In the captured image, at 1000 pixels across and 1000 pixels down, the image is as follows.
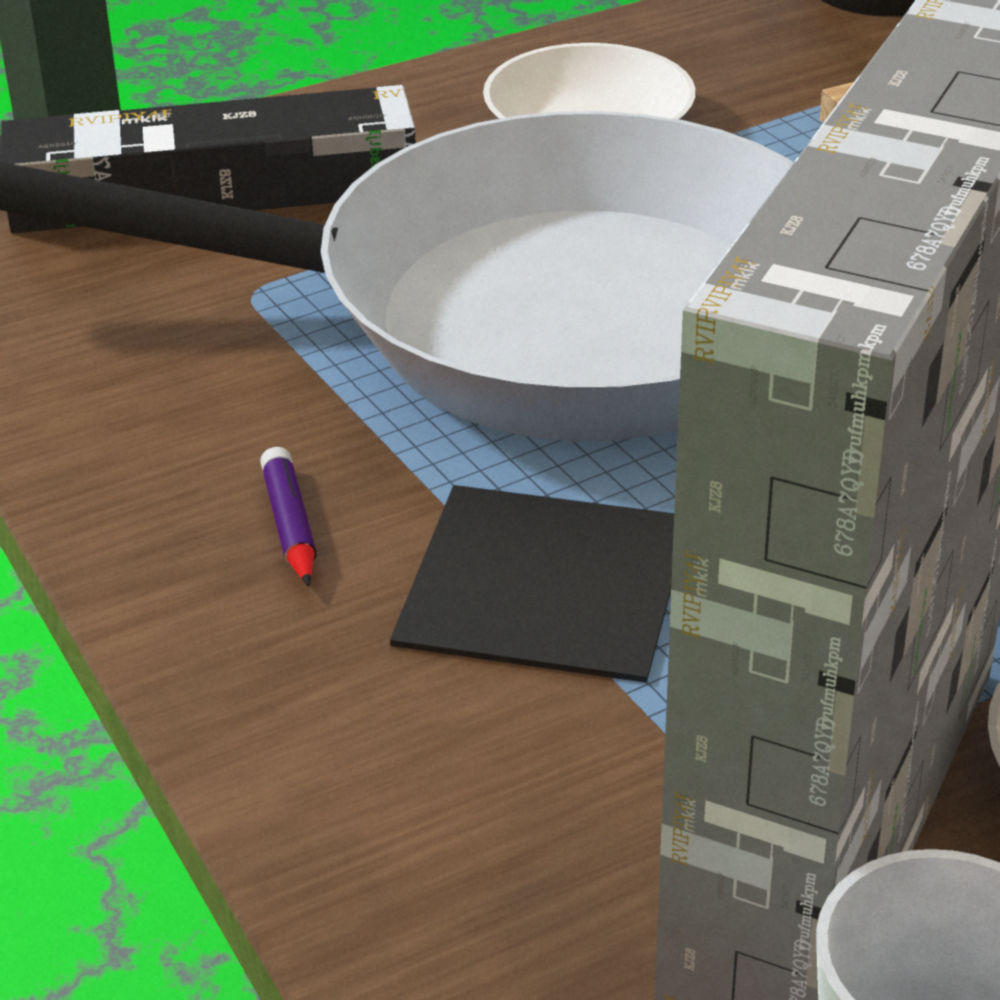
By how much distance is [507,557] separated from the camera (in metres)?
0.871

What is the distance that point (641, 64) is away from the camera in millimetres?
1178

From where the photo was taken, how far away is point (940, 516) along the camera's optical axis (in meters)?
0.625

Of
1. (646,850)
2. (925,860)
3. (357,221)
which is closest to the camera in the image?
(925,860)

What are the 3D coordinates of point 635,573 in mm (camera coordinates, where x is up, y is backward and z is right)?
(-29, -862, 54)

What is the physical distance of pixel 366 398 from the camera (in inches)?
38.02

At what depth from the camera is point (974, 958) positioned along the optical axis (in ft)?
2.012

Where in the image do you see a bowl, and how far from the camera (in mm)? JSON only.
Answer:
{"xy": [589, 82], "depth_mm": 1184}

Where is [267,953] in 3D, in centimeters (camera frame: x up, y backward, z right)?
(-14.9, -71.6, -7.6)

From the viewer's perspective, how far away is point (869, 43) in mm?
1234

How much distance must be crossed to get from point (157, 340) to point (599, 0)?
7.786 feet

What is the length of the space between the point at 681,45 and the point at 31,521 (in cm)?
52.2

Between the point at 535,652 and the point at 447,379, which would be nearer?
the point at 535,652

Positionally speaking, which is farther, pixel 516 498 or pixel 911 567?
pixel 516 498

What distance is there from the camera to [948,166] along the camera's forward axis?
1.898 ft

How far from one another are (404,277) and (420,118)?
0.551 ft

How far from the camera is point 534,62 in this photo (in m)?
1.180

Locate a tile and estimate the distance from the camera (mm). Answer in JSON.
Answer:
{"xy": [542, 584], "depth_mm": 857}

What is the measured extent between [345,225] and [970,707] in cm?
38.5
